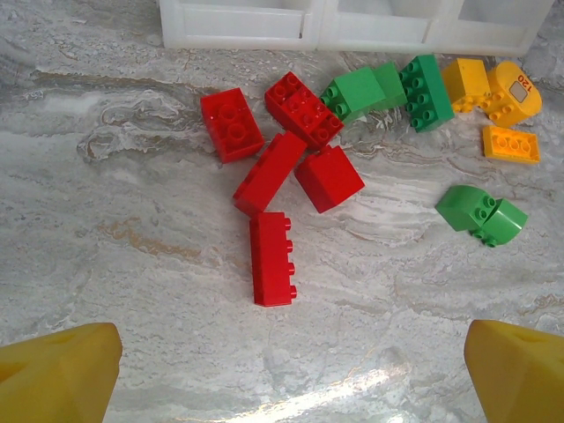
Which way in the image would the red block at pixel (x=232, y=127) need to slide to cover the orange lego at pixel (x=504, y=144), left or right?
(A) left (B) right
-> (B)
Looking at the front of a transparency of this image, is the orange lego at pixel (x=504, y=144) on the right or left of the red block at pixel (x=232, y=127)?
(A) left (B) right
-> (B)
